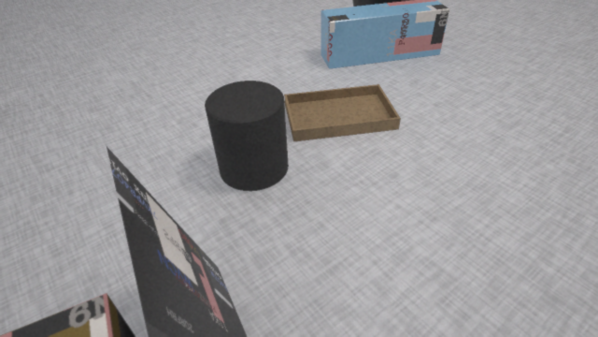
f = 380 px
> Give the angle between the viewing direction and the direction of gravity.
49 degrees
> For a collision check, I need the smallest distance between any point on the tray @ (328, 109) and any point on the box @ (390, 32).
6cm
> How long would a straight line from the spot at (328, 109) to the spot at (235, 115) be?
13cm
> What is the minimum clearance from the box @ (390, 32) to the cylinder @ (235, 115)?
14cm
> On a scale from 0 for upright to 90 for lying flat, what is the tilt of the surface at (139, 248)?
15 degrees
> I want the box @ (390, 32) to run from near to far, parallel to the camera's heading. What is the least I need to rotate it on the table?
80 degrees
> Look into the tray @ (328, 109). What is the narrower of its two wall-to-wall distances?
5cm
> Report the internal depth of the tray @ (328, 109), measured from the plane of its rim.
1cm
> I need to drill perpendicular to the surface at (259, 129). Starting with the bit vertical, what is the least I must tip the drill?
90 degrees
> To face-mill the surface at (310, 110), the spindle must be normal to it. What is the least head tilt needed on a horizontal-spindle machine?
90 degrees
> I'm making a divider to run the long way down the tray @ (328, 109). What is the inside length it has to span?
9cm
